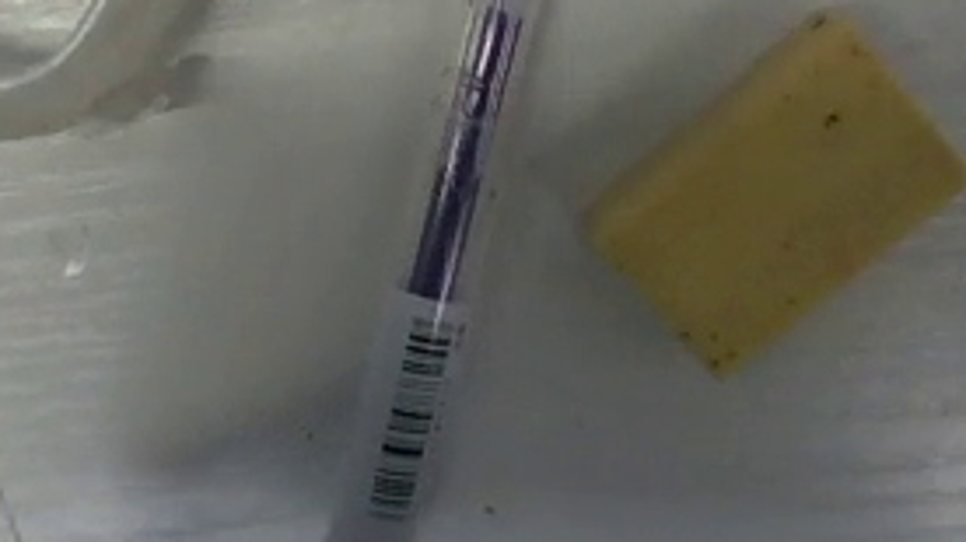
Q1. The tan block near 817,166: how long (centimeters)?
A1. 3.1 centimetres

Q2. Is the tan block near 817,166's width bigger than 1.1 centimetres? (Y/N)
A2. Y

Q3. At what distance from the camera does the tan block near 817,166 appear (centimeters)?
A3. 13.5 centimetres

